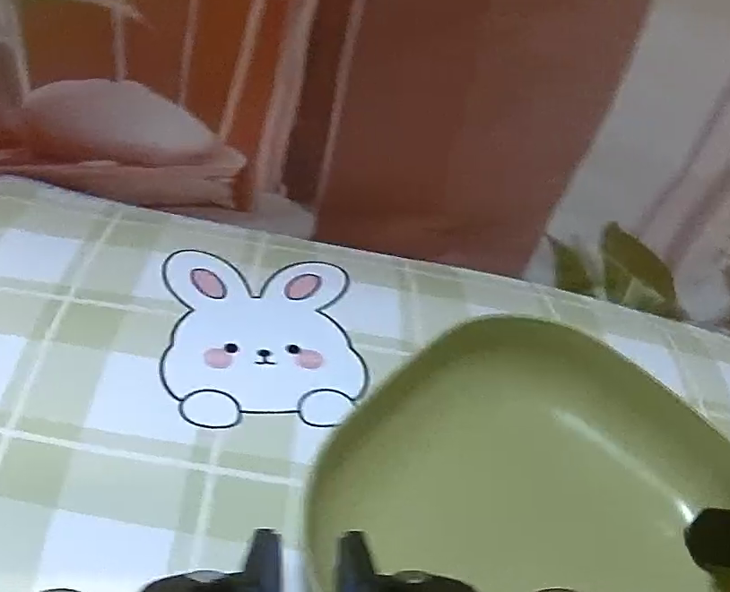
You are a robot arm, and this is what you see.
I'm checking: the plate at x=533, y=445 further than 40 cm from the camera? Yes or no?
no
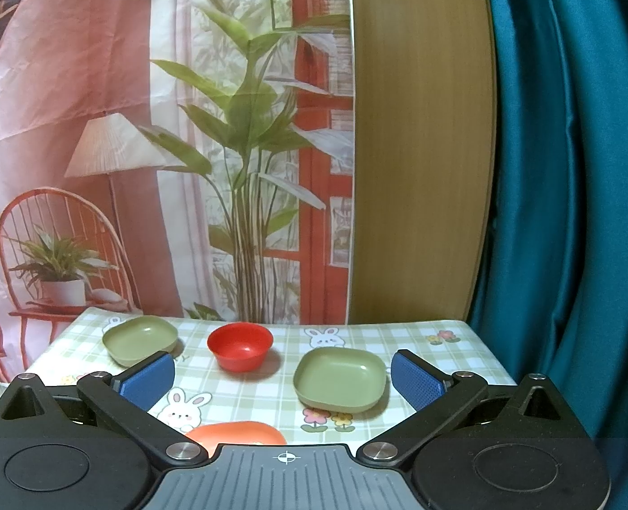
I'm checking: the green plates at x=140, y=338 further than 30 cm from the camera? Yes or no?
yes
